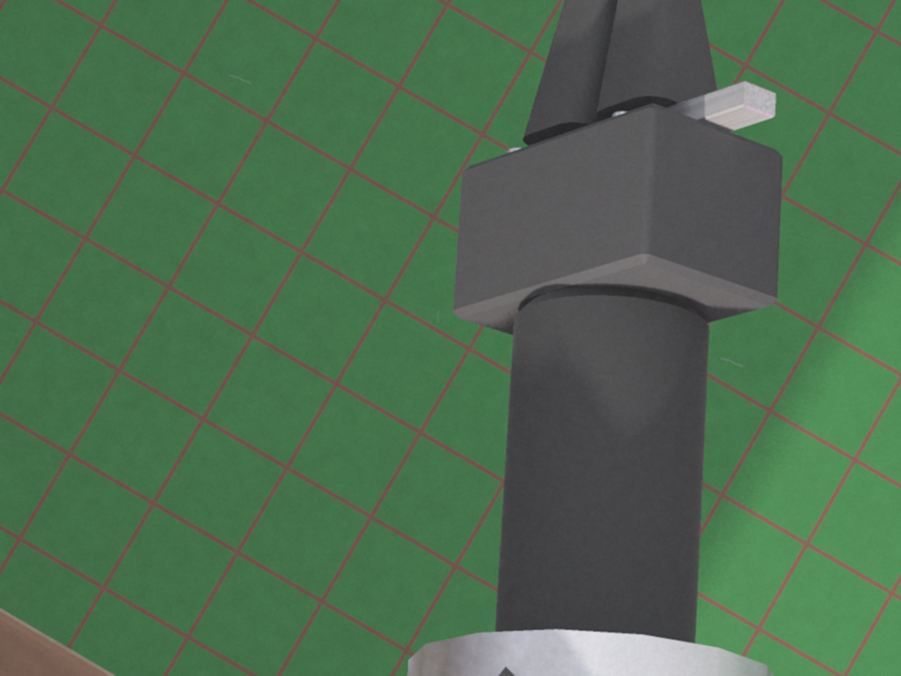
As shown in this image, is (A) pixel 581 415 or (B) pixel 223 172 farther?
(B) pixel 223 172

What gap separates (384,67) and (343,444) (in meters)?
0.215

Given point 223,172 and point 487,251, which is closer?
point 487,251

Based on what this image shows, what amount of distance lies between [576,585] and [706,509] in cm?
129.0

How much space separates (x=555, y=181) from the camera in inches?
30.30

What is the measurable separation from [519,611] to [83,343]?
130.6cm

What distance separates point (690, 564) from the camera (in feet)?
2.460

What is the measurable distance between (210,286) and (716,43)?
1.042 feet

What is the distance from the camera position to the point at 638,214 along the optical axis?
746 millimetres

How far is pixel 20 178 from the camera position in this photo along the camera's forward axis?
6.688ft

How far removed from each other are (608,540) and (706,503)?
50.69 inches

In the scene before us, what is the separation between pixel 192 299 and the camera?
2032 mm

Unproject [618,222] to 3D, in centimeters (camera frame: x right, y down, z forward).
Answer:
(3.5, -2.4, 75.0)

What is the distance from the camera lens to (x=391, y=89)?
204.4cm

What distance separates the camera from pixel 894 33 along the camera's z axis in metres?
2.049

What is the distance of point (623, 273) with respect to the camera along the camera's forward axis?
0.750 meters

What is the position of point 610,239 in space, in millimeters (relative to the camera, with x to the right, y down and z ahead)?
(33, -20, 751)

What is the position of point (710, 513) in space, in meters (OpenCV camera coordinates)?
(0.145, 0.098, 2.021)

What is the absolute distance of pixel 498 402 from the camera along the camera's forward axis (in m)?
2.027

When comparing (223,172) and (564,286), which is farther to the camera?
(223,172)

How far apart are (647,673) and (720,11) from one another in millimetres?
1363
